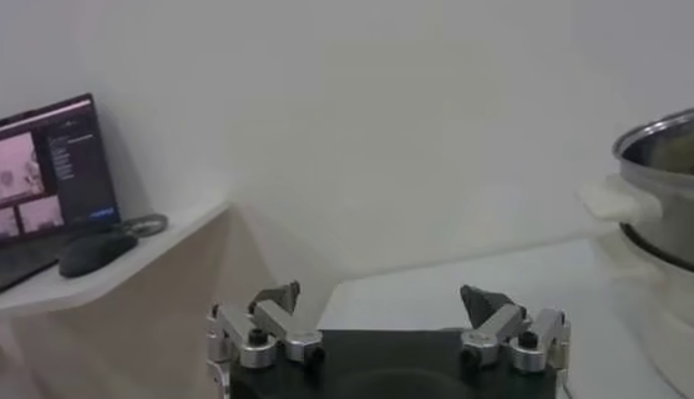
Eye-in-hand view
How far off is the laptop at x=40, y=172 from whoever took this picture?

0.817 m

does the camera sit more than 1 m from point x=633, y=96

no

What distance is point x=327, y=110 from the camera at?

0.706 m

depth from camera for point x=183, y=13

0.720 m

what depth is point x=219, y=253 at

0.820 m

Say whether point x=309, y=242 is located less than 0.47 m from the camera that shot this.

no

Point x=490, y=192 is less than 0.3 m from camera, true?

no

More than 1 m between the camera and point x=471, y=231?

no

